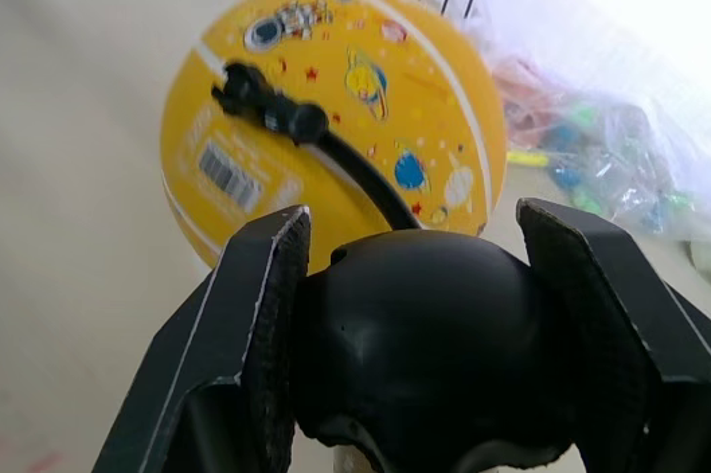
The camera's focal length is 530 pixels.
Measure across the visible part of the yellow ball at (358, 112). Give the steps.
Physical span ≈ 15.1 cm
Endpoints: (161, 159), (492, 82)
Span in pixels = √((492 - 161)² + (159 - 82)²) = 340 px
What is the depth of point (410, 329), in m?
0.068
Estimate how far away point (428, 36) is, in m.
0.217
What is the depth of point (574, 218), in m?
0.082
